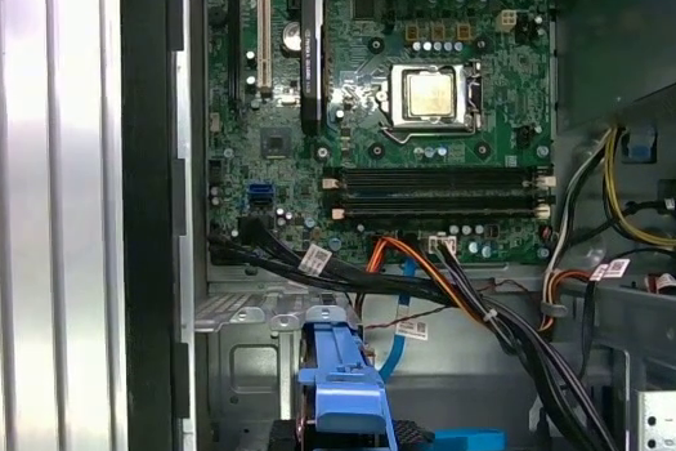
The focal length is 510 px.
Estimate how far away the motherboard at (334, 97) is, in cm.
36.5
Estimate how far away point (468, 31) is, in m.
0.355
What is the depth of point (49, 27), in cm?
38.1
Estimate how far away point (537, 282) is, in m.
0.369
